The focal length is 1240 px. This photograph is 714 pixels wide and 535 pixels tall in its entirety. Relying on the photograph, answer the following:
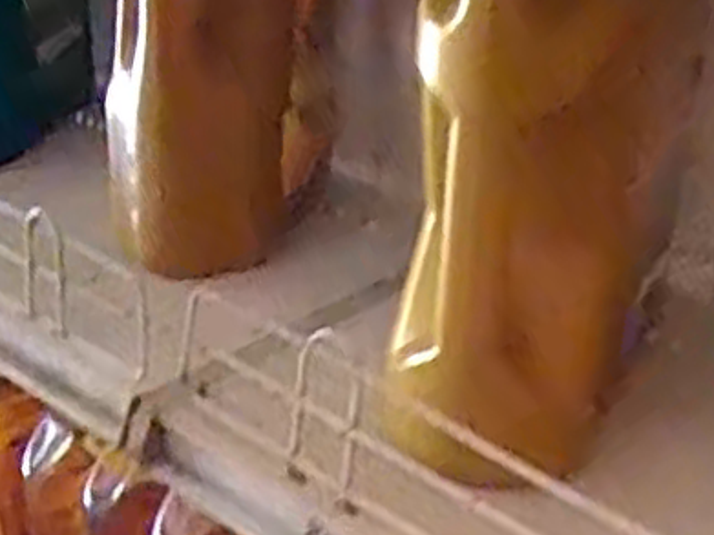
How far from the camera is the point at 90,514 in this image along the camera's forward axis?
88.4 centimetres

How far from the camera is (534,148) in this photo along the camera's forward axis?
50.8cm

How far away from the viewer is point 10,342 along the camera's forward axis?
0.69 metres

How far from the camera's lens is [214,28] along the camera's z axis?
783 mm

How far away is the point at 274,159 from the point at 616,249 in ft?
0.95

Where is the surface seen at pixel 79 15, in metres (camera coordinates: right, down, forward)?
(-0.218, -0.197, 0.957)

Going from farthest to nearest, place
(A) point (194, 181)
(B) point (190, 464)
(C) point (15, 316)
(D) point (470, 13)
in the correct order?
(A) point (194, 181)
(C) point (15, 316)
(B) point (190, 464)
(D) point (470, 13)

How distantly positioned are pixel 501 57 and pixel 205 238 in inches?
15.11

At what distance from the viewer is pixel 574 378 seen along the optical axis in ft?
2.03

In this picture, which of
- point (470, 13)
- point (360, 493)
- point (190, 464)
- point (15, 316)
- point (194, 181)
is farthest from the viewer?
point (194, 181)

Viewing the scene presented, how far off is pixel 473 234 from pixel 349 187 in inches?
15.36

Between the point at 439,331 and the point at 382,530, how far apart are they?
0.09 m

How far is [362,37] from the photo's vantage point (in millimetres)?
888

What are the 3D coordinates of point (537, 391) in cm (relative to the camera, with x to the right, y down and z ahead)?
(8.8, 6.0, 61.4)

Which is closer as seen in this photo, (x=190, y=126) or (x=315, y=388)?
(x=315, y=388)

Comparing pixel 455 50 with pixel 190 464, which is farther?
pixel 190 464

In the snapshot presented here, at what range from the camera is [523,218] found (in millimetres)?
528

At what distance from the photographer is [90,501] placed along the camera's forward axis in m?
0.88

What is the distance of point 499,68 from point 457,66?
0.02 metres

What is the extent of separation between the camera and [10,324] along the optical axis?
0.68 m

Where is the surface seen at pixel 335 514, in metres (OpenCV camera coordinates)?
(-0.010, 0.105, 0.538)

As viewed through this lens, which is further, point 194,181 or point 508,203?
point 194,181

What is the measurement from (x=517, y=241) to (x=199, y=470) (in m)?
0.19
